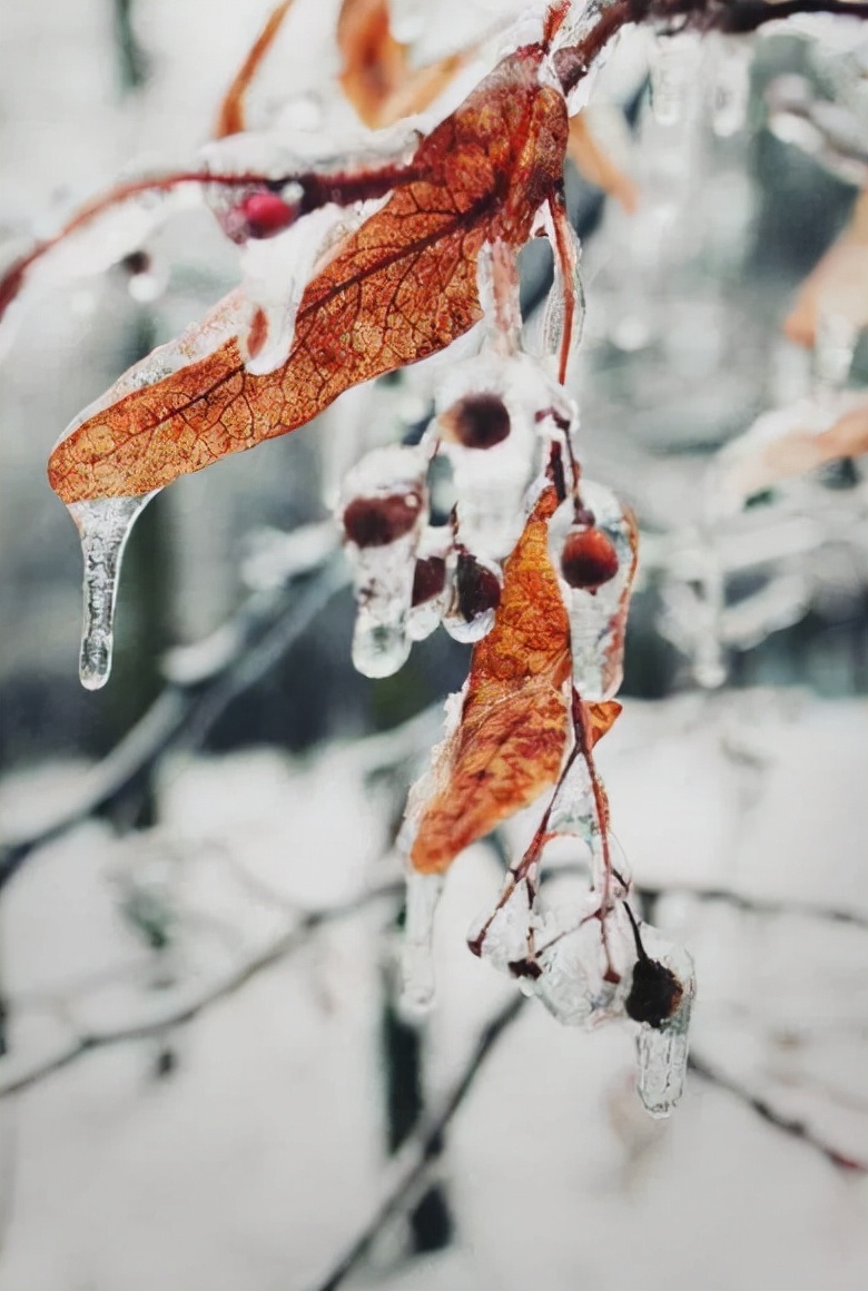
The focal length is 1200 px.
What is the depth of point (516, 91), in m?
0.121
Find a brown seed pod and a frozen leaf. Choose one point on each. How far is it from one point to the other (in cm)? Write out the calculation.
Brown seed pod: at (380, 518), depth: about 11.1 cm
Frozen leaf: at (347, 297), depth: about 12.2 cm
Difference in the image plane: about 2.4 cm
Depth difference = 12.2 - 11.1 = 1.1 cm
Total distance = sqrt(difference in the image plane^2 + depth difference^2) = sqrt(2.4^2 + 1.1^2) = 2.6 cm
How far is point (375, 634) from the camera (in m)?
0.120
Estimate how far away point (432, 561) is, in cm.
12.0
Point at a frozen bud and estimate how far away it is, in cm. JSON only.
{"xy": [472, 598], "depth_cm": 12.7}
